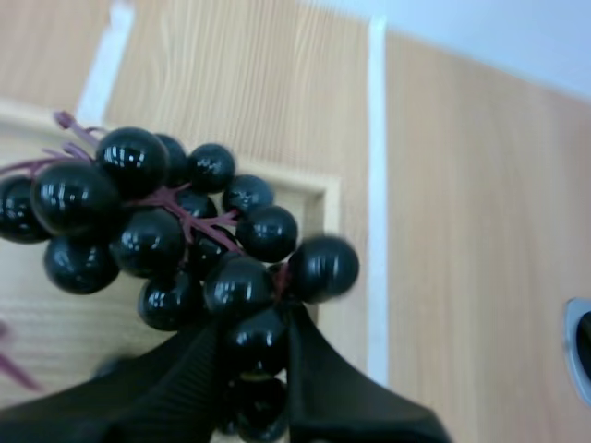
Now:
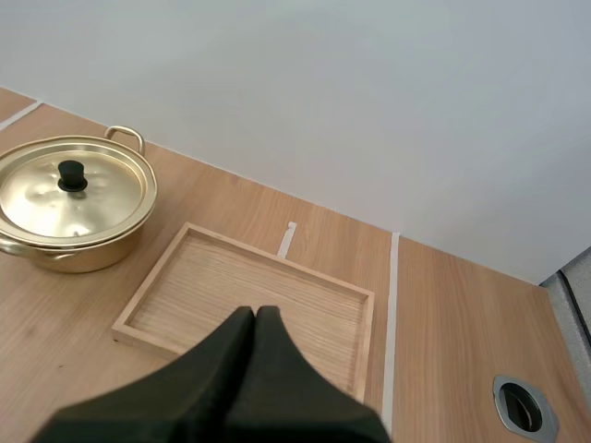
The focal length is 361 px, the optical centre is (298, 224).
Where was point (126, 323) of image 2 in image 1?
out of view
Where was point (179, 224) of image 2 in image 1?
out of view
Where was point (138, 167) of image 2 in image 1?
out of view
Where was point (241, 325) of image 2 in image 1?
on the gripper
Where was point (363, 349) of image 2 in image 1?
hidden
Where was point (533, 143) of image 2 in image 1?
out of view
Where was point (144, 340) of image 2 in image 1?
out of view
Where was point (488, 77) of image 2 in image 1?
out of view
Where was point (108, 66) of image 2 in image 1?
out of view
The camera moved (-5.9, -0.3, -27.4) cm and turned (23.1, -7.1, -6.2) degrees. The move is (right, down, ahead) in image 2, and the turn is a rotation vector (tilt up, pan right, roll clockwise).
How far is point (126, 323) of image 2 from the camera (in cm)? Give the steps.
In image 1: out of view, so can't triangulate
Depth by eye ≈ 36.0 cm
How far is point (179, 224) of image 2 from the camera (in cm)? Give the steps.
In image 1: out of view, so can't triangulate
Depth by eye ≈ 48.7 cm
